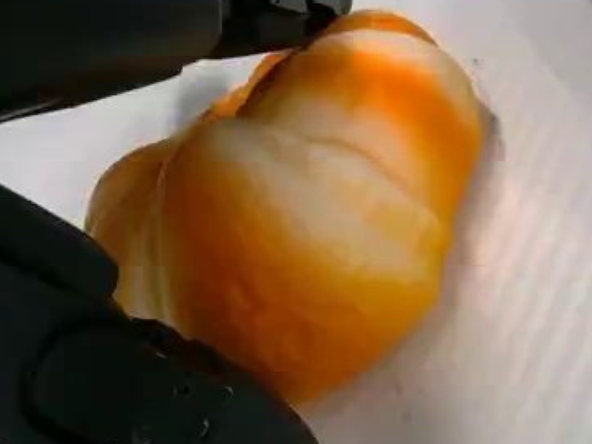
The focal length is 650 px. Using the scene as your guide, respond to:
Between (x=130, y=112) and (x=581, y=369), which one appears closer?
(x=581, y=369)

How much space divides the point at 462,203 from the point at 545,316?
0.033 meters

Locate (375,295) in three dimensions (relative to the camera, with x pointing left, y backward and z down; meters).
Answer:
(-0.013, -0.114, 0.013)

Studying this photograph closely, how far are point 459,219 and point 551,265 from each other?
0.91 inches

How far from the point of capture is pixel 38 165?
27.4 cm

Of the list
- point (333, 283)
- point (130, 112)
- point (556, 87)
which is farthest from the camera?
point (130, 112)

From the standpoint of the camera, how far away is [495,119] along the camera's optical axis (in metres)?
0.159

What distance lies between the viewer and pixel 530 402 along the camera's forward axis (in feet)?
0.412

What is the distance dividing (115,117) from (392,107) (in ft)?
0.526

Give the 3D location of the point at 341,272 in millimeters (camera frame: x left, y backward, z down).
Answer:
(-7, -112, 9)

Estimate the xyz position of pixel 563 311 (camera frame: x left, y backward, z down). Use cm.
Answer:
(-5.1, -13.0, 1.7)

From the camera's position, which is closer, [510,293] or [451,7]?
[510,293]

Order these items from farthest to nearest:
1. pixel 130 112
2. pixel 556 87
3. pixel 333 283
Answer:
pixel 130 112
pixel 556 87
pixel 333 283

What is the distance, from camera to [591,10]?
0.159 m

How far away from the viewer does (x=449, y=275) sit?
146mm

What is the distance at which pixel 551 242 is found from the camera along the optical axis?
0.452 ft

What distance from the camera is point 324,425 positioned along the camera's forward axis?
145 millimetres

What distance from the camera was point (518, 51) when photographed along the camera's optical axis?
165 millimetres

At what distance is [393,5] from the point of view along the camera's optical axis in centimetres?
19.7

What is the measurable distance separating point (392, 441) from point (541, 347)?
0.035 meters

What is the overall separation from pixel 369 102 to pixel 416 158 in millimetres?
14

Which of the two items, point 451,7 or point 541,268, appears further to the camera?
point 451,7
